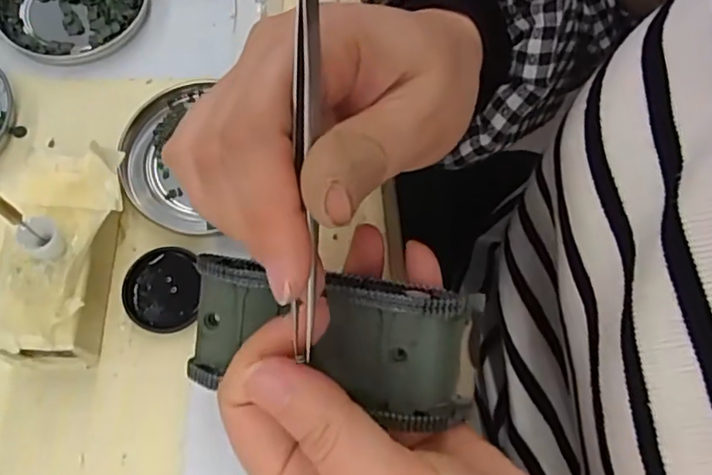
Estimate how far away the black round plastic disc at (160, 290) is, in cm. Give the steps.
Endpoints: (162, 247), (162, 334)
True span ~ 3.8 cm
Span in pixels = 334 - 247 = 87 px
Focal length ~ 590 px
Depth = focal length * true span / span in pixels = 590 * 3.8 / 87 = 25.8 cm
